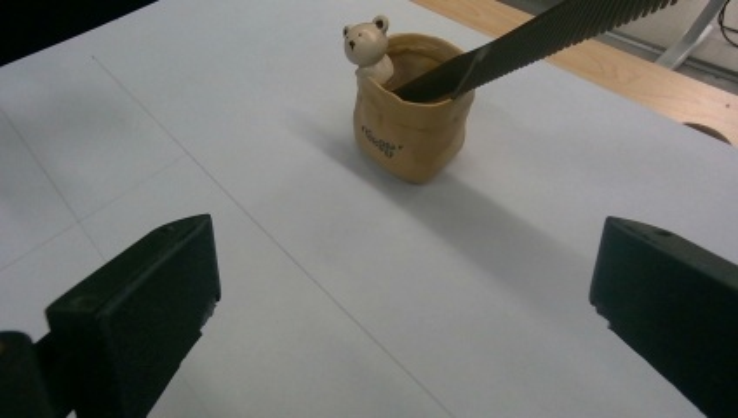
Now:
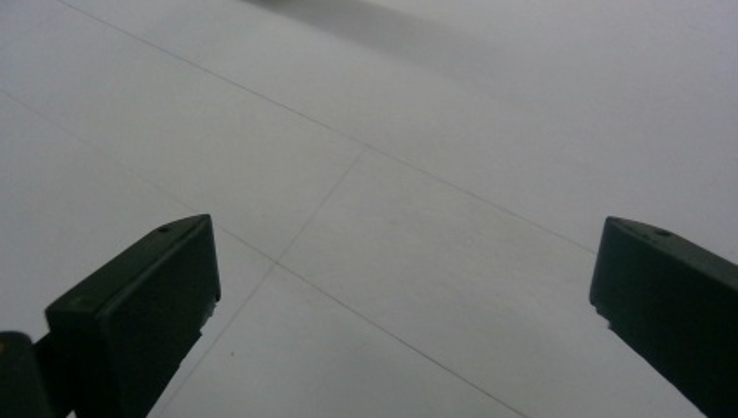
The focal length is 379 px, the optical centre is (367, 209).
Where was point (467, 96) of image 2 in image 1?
[630, 398]
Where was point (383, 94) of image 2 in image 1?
[519, 368]
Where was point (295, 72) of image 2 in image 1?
[412, 303]
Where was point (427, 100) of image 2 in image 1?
[575, 391]
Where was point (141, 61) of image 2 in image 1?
[242, 244]
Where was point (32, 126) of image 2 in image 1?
hidden
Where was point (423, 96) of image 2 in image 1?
[571, 384]
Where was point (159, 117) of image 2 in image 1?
[251, 337]
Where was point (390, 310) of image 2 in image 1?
out of view
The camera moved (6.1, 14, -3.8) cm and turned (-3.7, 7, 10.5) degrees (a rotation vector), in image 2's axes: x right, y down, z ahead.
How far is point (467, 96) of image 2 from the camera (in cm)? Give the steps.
Same point in image 1: (630, 398)
Lens distortion: small
Corrected for the turn = (630, 398) rotated by (3.7, -7, -10.5) degrees = (586, 314)
Shift in y = 314 - 96 = 218 px
Pixels from centre = 314 - 209 = 105 px
Depth = (focal length · move down - pixels from centre · move ahead) / shift = (379 · 14 - 105 · (-3.8)) / 218 = (5306 - (-399)) / 218 = 5705 / 218 = 26.2 cm
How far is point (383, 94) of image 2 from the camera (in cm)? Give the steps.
Same point in image 1: (519, 368)
Lens distortion: small
Corrected for the turn = (519, 368) rotated by (3.7, -7, -10.5) degrees = (487, 310)
Shift in y = 310 - 94 = 216 px
Pixels from centre = 310 - 209 = 101 px
Depth = (focal length · move down - pixels from centre · move ahead) / shift = (379 · 14 - 101 · (-3.8)) / 216 = (5306 - (-383.8)) / 216 = 5689.8 / 216 = 26.3 cm
